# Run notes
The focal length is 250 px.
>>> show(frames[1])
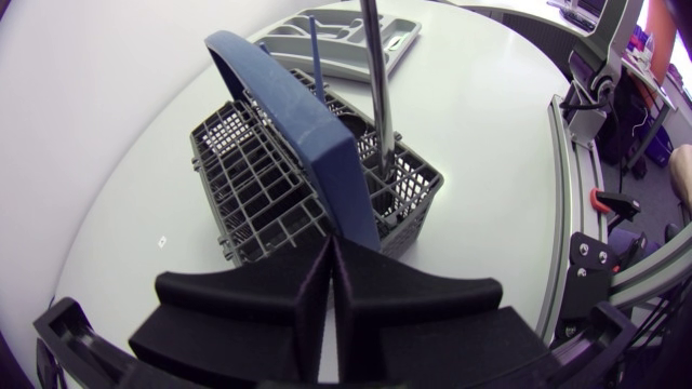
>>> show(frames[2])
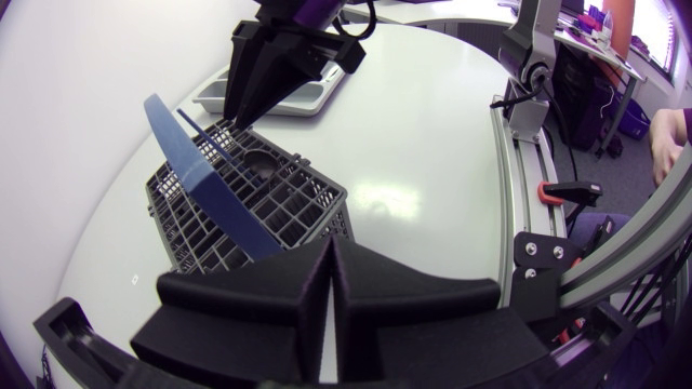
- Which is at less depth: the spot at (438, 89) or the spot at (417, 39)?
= spot at (438, 89)
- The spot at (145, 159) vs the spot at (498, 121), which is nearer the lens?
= spot at (498, 121)
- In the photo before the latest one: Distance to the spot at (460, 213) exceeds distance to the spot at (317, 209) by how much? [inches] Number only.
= 3.3
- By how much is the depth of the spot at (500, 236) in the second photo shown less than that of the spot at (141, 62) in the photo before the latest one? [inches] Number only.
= 7.8
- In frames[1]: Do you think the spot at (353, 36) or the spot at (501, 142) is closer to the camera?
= spot at (501, 142)
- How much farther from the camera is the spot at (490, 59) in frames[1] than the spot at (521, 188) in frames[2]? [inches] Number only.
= 7.0
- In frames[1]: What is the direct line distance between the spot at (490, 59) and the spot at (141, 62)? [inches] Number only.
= 34.1
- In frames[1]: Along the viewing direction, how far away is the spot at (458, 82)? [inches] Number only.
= 15.3
